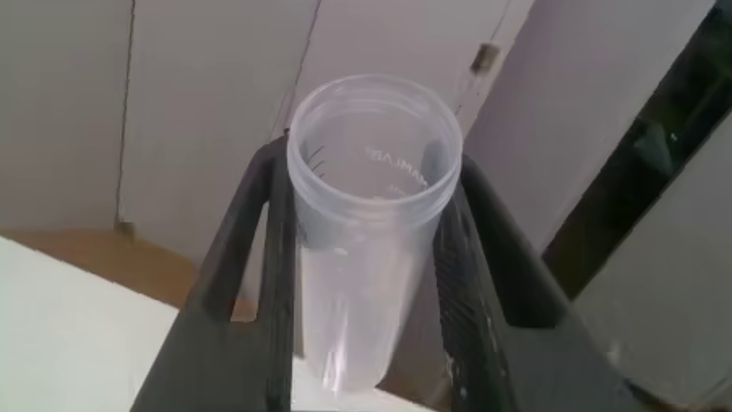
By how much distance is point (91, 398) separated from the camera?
0.375 m

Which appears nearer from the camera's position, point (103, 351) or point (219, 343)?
point (219, 343)

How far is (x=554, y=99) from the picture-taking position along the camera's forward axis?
0.921 meters

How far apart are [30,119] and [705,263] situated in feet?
5.271

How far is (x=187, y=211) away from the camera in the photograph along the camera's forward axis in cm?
136.3

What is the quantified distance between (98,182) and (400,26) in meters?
0.915

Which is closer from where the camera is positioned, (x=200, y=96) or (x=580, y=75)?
(x=580, y=75)

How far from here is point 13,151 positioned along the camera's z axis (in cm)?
116.6

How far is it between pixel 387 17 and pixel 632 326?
1.082 metres

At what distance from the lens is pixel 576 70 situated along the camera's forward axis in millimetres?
885

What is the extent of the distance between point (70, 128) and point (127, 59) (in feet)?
0.743

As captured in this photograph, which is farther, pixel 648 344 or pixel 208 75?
pixel 648 344

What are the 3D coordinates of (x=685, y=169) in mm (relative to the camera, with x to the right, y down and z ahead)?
(707, -83, 1231)

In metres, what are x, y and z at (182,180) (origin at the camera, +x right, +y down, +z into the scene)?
(-0.470, -0.064, 1.310)

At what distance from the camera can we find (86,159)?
4.145ft

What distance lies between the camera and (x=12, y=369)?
371 mm

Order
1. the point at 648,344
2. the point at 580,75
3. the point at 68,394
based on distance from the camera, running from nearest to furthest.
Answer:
the point at 68,394 → the point at 580,75 → the point at 648,344

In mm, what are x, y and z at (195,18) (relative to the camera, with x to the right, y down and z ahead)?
(-358, -393, 1061)

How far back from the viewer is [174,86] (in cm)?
116.3

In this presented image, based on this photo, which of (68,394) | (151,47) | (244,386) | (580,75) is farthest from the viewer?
(151,47)

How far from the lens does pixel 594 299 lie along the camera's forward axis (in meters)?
1.470

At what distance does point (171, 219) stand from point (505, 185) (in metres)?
0.875

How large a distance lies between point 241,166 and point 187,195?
19.5 centimetres
